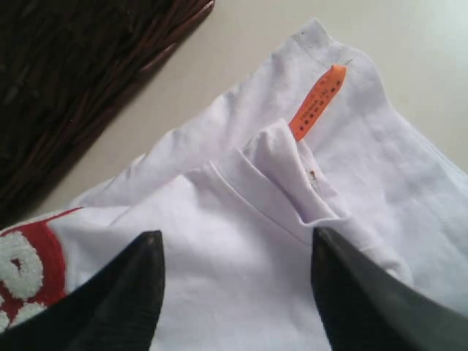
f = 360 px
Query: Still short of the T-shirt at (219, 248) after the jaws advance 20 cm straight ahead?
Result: no
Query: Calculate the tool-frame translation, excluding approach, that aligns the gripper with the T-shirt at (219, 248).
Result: left: 0.9 cm; down: 4.5 cm
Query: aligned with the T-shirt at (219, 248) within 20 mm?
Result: no
